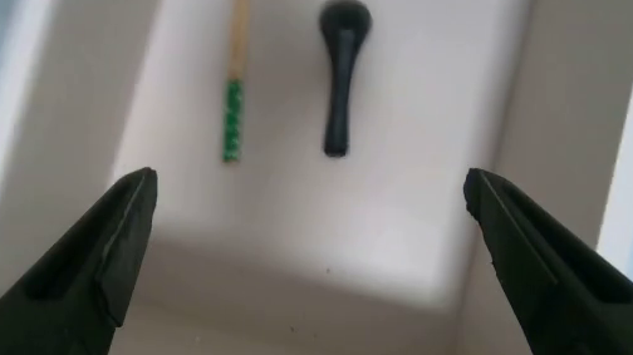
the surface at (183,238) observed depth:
36.7 cm
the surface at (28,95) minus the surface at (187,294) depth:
-13.9 cm
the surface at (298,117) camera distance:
39.6 cm
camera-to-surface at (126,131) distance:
36.4 cm
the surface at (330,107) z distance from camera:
38.5 cm
